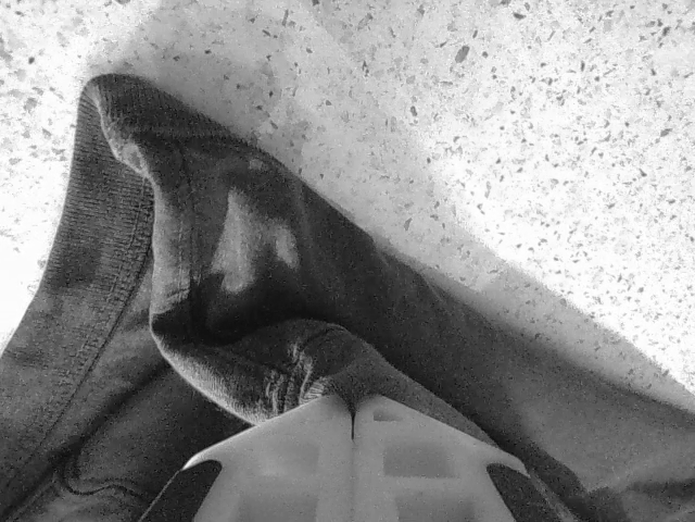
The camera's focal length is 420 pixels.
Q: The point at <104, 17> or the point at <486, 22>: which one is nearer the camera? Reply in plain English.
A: The point at <104, 17> is the nearer one.
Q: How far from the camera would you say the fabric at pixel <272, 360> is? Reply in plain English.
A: The depth is 0.115 m.
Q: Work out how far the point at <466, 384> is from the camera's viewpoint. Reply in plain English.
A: Around 0.173 m.
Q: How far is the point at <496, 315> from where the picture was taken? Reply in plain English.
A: Depth: 0.180 m.
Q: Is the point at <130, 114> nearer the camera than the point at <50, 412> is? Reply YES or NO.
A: YES
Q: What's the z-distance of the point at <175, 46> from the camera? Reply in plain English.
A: Close to 0.111 m.
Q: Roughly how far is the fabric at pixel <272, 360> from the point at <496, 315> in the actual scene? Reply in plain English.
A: My estimate is 0.106 m.
